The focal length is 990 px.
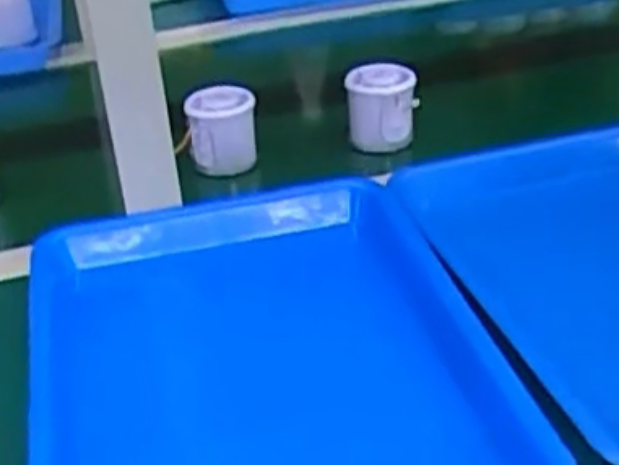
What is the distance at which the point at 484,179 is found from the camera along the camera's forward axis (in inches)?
29.41

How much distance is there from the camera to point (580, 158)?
753mm

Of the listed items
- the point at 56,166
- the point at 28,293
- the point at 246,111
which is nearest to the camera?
the point at 28,293

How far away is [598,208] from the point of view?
765 millimetres

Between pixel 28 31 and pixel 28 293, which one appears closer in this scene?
pixel 28 293

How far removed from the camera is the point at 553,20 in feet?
4.265

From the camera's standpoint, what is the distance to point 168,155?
698 millimetres

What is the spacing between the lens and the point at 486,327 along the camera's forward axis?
0.565 m

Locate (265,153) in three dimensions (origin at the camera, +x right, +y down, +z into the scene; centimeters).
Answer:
(-3.9, -6.9, 86.7)

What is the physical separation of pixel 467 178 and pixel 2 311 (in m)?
0.352

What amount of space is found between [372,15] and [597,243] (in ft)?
2.122

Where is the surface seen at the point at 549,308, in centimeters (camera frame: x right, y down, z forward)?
(18.8, 6.0, 78.7)

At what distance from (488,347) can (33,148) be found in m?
0.624

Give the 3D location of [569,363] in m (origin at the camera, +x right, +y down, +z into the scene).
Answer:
(0.200, 0.101, 0.774)

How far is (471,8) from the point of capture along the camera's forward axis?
1.269 meters

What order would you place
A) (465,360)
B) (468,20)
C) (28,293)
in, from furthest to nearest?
(468,20)
(28,293)
(465,360)

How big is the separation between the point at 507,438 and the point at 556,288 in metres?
0.297

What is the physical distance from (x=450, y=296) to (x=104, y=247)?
0.853 feet

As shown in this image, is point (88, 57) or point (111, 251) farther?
point (88, 57)

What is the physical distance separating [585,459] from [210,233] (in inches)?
13.08

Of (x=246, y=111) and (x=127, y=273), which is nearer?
(x=127, y=273)

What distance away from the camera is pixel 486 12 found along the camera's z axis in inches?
49.91

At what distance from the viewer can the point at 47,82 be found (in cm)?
120.2
